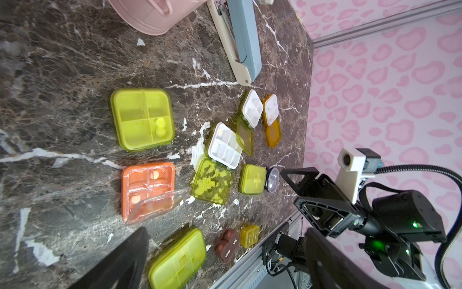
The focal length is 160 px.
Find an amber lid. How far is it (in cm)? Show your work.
Pixel: (273, 135)
Endpoints: (272, 123), (275, 147)
Apparent size = sqrt((275 - 272)**2 + (147 - 123)**2) = 24 px
True size ~ 7.1 cm
Depth = focal length * true size / apparent size = 160 * 7.1 / 24 = 47.3 cm
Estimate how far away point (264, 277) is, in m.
0.536
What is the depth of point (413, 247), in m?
0.298
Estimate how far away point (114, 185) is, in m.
0.199
